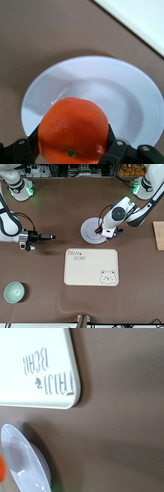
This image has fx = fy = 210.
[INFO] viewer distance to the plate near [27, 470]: 19.3 inches
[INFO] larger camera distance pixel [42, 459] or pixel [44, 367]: pixel [42, 459]
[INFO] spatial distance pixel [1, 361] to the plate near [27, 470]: 10.4 inches
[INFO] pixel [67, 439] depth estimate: 12.7 inches
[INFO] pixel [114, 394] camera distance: 8.7 inches
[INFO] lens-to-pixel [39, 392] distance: 13.3 inches
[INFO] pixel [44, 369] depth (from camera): 12.0 inches
